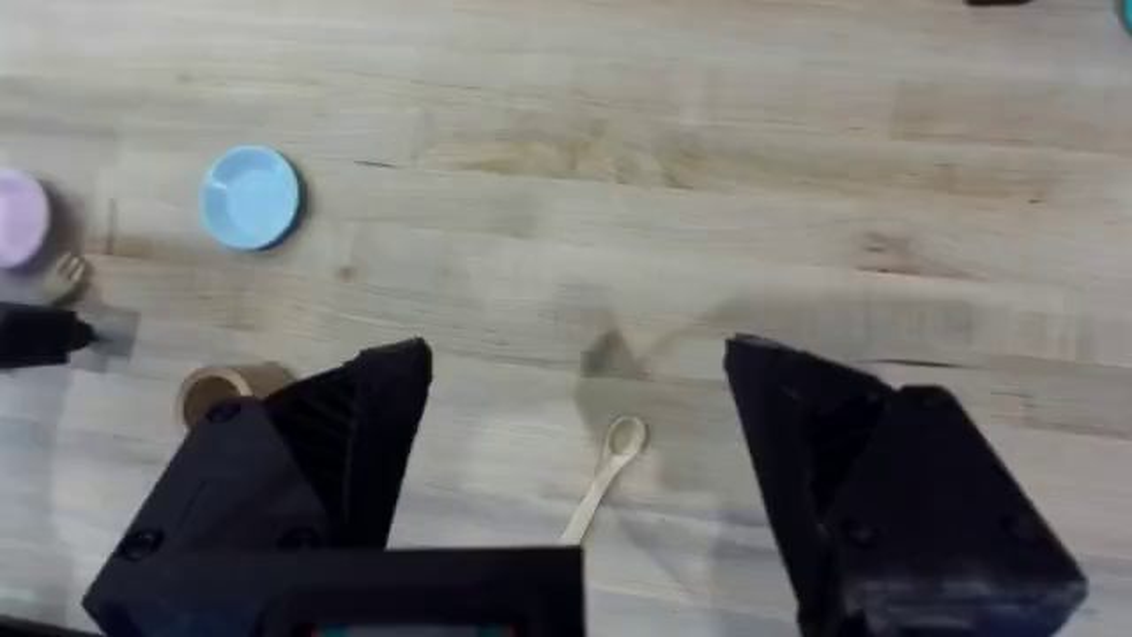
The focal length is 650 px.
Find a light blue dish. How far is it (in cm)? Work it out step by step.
Position in the image: (250, 188)
Edge pixels: (250, 147), (250, 250)
Span in the image = 250 − 147 = 103 px
Actual span ≈ 7.8 cm
Distance = focal length × actual span / span in the image = 650 × 7.8 / 103 = 49.2 cm
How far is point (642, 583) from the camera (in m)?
0.44
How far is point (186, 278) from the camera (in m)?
0.50
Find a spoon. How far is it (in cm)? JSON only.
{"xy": [627, 434], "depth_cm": 44.8}
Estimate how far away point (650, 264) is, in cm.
45.5
